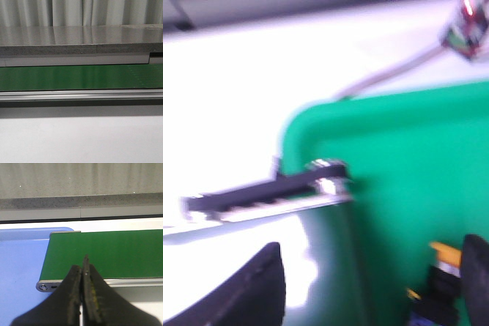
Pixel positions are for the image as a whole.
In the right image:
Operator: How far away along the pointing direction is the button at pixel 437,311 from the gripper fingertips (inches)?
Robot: About 4.2 inches.
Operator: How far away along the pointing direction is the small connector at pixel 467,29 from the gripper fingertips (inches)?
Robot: About 10.2 inches.
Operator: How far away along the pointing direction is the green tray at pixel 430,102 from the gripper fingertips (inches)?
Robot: About 7.7 inches.
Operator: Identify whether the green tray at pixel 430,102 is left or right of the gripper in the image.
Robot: That's right.
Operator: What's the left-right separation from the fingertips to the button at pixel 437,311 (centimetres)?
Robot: 4.4 centimetres right to line up with the button at pixel 437,311.
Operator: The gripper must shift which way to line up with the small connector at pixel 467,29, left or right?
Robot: That's right.
